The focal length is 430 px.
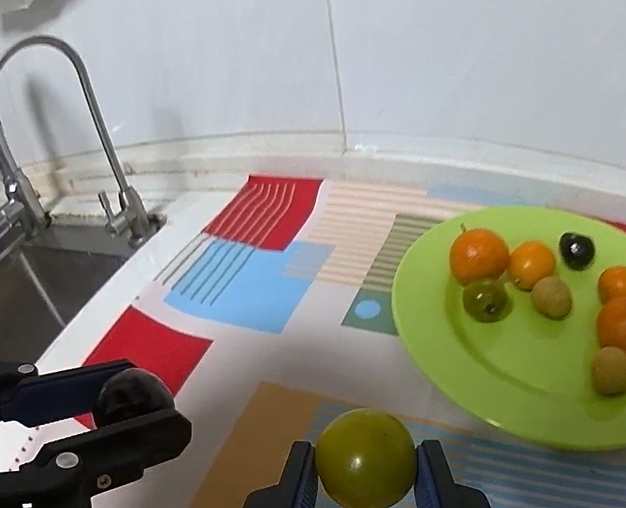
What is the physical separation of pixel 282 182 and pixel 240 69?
0.412 ft

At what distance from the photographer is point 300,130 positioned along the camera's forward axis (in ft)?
1.369

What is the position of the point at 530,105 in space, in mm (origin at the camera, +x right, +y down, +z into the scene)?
(169, -129, 304)

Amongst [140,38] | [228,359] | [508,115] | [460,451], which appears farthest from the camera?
[140,38]

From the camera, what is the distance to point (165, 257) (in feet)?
1.278

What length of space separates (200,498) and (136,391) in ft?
0.340

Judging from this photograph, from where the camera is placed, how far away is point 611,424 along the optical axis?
0.538ft

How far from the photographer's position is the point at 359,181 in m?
0.401

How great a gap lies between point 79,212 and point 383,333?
49.7 centimetres

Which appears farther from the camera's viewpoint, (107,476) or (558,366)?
(558,366)

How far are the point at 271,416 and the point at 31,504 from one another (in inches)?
6.41

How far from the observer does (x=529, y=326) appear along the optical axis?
0.241m

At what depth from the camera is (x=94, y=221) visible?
53.0 cm

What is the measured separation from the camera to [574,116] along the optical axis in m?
0.289

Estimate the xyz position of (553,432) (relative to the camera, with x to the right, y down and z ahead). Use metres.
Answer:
(0.114, 0.081, 0.168)

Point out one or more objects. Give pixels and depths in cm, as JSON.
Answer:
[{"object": "green plum", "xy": [365, 458], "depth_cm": 9.6}, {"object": "lime-green plate", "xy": [506, 375], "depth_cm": 21.4}]

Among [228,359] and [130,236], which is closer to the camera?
[228,359]

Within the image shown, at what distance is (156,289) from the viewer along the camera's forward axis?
0.324m
